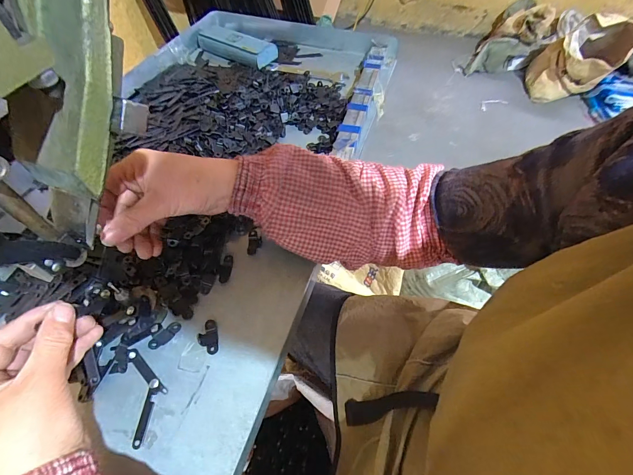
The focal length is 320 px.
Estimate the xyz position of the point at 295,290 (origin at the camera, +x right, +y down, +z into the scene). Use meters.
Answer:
(-0.023, 0.057, 0.337)

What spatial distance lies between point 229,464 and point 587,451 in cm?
23.9

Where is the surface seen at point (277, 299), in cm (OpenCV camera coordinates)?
(-4.2, 6.6, 33.4)

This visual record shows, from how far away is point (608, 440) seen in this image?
158 millimetres

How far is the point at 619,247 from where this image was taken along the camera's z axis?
7.30 inches

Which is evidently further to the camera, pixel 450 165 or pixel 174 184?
pixel 450 165

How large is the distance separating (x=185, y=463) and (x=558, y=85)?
2.471 meters

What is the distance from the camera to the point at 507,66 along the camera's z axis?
2.030m

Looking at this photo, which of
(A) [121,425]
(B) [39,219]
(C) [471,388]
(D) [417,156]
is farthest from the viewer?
(D) [417,156]

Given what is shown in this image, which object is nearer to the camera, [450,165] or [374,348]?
[374,348]

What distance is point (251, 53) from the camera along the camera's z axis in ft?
1.889

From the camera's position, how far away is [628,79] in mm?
1843

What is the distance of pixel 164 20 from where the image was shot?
122.1 centimetres

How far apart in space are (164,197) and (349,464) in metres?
0.461

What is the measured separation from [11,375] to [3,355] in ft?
0.067

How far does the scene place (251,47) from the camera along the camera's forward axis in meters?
0.583

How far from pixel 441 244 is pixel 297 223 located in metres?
0.154

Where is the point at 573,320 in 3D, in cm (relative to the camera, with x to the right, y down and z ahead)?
(15.1, 4.9, 18.5)

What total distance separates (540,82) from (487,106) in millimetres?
321

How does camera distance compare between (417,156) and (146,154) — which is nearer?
(146,154)

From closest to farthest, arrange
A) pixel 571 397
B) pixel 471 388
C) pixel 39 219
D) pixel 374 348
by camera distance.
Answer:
pixel 571 397
pixel 39 219
pixel 471 388
pixel 374 348

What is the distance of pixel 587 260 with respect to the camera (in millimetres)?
201

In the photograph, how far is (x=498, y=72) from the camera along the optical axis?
204.2 cm
